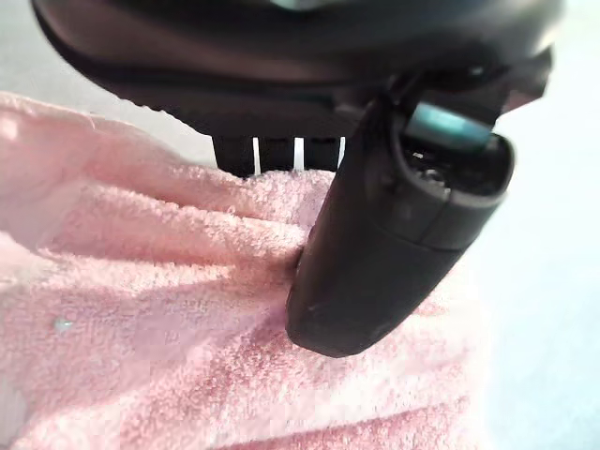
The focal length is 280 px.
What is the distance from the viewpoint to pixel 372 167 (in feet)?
0.179

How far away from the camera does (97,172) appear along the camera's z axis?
5.02 inches

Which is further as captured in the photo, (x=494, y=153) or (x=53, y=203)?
(x=53, y=203)

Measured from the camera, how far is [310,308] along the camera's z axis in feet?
0.253

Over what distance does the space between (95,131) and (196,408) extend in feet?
0.425

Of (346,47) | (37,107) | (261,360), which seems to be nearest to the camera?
(346,47)

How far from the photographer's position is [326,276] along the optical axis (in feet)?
0.229

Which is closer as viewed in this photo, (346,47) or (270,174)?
(346,47)

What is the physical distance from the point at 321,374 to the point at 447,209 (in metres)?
0.084

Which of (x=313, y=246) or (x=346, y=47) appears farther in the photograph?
(x=313, y=246)

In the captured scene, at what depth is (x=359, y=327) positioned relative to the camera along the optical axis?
0.075 meters

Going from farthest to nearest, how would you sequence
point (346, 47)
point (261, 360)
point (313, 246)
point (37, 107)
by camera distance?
point (37, 107) > point (261, 360) > point (313, 246) > point (346, 47)

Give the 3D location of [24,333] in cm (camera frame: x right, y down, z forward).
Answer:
(-10.9, 3.9, 11.0)

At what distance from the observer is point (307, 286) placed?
3.02 inches

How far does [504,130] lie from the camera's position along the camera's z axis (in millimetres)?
302

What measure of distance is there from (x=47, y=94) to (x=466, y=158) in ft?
1.020

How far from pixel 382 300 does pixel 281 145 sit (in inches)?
2.81

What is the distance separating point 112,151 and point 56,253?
0.050 m

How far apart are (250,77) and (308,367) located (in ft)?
0.324

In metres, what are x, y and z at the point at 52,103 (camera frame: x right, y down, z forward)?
(-0.200, -0.106, 0.225)

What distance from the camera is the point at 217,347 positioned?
0.109 meters

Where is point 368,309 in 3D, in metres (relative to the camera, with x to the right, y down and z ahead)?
(0.017, 0.019, 0.071)

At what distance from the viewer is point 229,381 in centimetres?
10.6
